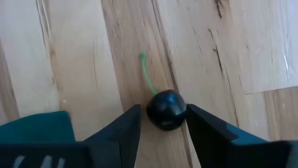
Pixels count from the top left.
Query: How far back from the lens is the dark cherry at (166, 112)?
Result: 9.3 cm
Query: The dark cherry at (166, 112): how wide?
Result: 2.5 cm
